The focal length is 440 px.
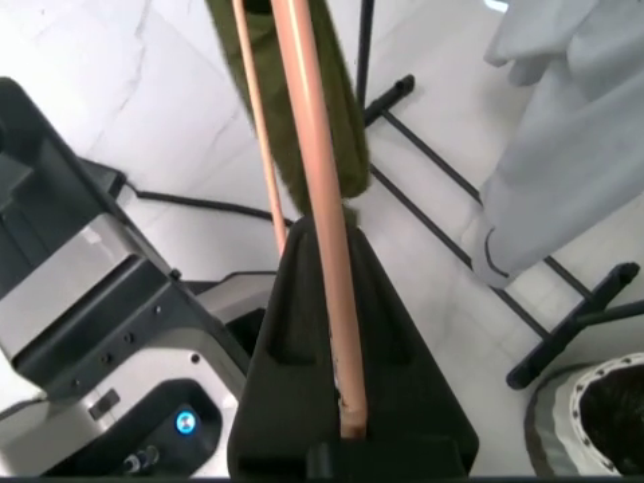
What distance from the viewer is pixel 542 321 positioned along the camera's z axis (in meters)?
1.045

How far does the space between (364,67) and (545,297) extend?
0.681m

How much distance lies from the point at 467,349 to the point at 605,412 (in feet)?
1.002

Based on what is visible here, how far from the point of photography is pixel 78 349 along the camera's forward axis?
14.23 inches

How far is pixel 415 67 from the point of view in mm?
1260

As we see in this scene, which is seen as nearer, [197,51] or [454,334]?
[454,334]

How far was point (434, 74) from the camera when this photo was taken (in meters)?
1.253

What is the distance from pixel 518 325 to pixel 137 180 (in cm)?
104.1

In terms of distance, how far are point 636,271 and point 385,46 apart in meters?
0.872

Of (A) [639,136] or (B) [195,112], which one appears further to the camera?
(B) [195,112]

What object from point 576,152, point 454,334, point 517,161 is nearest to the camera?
point 576,152

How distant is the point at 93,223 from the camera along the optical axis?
0.365 m

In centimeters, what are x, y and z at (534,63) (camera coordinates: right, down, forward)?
(35.6, -29.9, 75.3)

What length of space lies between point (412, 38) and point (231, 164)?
650 millimetres

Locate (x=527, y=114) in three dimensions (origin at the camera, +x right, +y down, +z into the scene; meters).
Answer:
(0.315, -0.195, 0.689)

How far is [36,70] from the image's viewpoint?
1.260 m

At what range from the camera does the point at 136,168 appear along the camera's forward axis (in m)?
1.177

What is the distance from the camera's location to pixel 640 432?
3.147 ft

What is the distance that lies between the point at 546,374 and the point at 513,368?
0.227ft

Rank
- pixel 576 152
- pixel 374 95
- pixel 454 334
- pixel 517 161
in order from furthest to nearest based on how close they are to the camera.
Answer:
pixel 374 95 > pixel 454 334 > pixel 517 161 > pixel 576 152

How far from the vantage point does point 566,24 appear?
0.565 metres

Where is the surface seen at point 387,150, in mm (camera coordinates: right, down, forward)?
(173, -244, 1183)

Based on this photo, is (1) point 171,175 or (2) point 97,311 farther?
(1) point 171,175
